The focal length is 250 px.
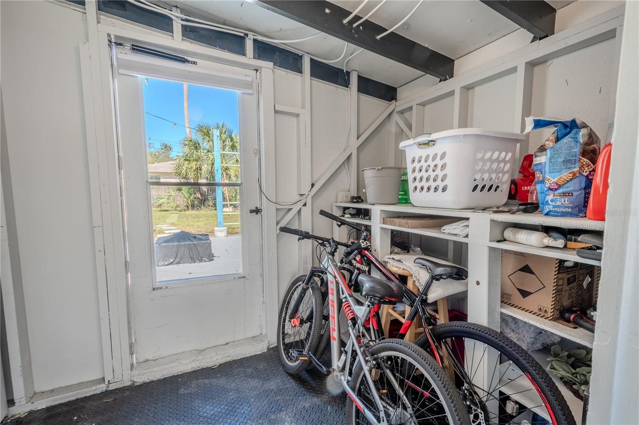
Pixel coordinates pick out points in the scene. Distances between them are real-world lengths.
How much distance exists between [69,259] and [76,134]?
0.72m

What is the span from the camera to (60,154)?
54.2 inches

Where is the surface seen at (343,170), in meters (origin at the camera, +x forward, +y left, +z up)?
(2.21, -0.22, 0.38)

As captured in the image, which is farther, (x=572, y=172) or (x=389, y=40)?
(x=389, y=40)

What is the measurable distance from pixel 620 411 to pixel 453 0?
5.67 ft

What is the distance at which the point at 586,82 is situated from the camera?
125cm

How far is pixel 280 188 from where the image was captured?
1.96m

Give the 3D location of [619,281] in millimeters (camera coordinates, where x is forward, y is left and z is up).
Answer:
(503, -616, -141)

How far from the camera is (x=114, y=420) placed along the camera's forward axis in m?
1.32

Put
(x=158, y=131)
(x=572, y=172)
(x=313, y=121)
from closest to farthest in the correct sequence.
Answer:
(x=572, y=172)
(x=158, y=131)
(x=313, y=121)

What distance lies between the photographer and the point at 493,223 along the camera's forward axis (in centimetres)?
102

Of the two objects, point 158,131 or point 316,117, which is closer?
point 158,131

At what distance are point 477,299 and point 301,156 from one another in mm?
1486

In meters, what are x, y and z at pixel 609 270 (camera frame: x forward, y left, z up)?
(0.52, -0.61, -0.12)

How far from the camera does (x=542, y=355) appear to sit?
117 centimetres

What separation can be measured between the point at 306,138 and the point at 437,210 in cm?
117

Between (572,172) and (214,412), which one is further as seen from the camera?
(214,412)

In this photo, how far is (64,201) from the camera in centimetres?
140

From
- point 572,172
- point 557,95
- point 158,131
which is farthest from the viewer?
point 158,131

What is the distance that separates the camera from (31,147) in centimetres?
132

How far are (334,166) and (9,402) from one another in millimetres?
2444

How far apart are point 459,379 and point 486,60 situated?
1924mm

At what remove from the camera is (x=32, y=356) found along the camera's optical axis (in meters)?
1.39
